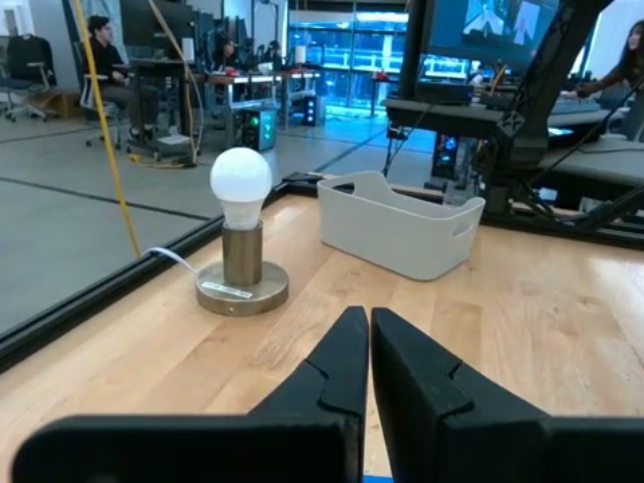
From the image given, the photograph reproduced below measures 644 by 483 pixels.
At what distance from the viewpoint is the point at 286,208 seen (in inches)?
29.44

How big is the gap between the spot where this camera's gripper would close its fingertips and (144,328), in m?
0.349

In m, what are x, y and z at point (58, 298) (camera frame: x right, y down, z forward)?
(-1.155, 0.250, 1.897)

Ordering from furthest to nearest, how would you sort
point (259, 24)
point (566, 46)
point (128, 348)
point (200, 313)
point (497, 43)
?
point (259, 24), point (497, 43), point (566, 46), point (200, 313), point (128, 348)

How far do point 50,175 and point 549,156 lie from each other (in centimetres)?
380.8

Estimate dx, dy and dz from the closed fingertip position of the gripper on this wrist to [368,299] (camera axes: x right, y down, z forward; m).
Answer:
(0.040, 0.044, 0.368)

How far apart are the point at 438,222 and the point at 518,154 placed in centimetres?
27.5

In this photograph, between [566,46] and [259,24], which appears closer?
[566,46]

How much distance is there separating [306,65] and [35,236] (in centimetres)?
327.2

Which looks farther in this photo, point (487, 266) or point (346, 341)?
point (487, 266)

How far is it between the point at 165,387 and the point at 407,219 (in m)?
0.305

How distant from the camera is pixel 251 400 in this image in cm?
32.8

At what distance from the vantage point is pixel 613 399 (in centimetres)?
35.0

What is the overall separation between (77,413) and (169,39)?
12.646 feet

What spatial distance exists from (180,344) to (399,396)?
1.124ft

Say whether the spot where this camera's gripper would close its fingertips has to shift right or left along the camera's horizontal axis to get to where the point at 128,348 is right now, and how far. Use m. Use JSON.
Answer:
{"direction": "left", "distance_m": 0.179}

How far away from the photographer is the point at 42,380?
33.3 cm

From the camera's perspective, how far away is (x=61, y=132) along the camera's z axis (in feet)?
16.774

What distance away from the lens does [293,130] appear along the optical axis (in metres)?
5.158

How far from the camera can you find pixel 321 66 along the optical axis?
4732 mm

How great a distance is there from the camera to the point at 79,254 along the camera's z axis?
7.556 ft

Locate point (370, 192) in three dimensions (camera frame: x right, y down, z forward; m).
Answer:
(0.075, -0.075, 0.669)

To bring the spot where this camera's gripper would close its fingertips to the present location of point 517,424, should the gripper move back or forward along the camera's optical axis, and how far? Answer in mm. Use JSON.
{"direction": "back", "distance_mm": 69}

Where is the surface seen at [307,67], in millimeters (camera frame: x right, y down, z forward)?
(-151, -1874, 4697)

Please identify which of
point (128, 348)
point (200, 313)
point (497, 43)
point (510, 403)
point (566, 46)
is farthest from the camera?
point (497, 43)

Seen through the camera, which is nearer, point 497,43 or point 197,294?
point 197,294

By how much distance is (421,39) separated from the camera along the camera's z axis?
106.6 centimetres
